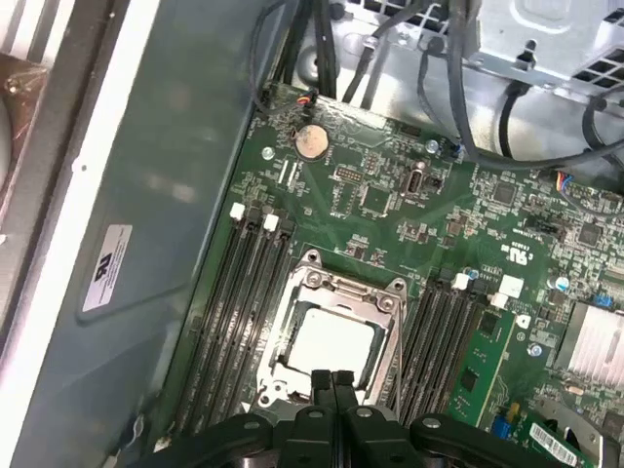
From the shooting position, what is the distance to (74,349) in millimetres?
126

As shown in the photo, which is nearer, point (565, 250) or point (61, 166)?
point (61, 166)

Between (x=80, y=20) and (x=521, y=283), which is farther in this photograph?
(x=521, y=283)

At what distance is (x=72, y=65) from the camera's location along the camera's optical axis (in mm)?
89

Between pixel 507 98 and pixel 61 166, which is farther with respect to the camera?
pixel 507 98

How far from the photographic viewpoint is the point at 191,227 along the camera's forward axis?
0.20 metres

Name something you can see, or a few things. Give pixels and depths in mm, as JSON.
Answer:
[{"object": "silvery cpu cover", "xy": [350, 287], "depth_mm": 233}, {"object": "case wall", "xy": [147, 245], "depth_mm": 156}]

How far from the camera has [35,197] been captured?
90 mm

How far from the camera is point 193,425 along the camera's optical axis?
23.8 cm

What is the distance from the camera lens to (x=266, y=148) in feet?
0.78

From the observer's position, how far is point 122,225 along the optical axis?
130 millimetres

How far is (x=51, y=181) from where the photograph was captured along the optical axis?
0.09 m

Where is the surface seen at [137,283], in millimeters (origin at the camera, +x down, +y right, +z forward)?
(19, -71, 159)

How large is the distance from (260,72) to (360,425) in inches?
7.81

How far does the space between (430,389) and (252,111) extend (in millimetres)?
203

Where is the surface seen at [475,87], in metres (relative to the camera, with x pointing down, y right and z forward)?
(-0.098, 0.108, 0.250)

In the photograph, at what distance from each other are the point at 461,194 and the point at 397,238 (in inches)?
1.89

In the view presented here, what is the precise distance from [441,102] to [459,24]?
87 mm
